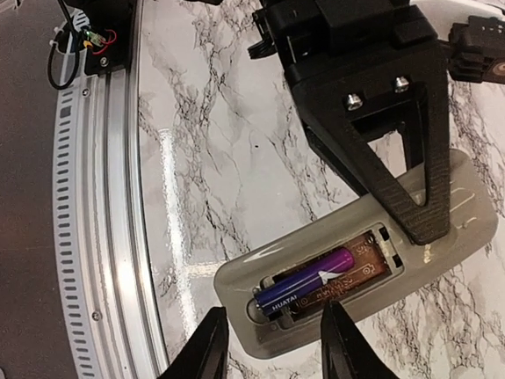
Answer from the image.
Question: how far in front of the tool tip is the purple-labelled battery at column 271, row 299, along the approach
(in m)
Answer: Around 0.015 m forward.

